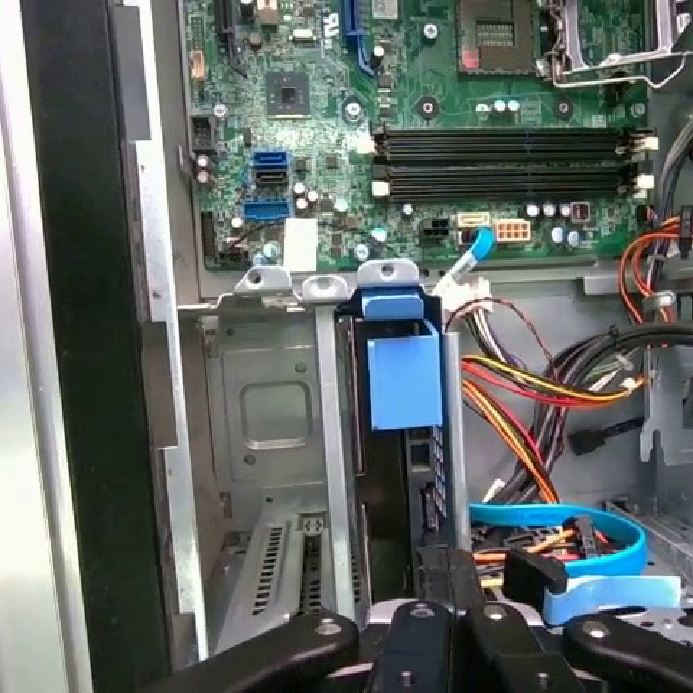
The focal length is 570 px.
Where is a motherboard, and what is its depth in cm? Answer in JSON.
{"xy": [365, 129], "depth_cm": 29.8}
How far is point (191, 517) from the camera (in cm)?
15.0
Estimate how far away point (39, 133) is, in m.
0.132
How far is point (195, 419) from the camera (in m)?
0.272
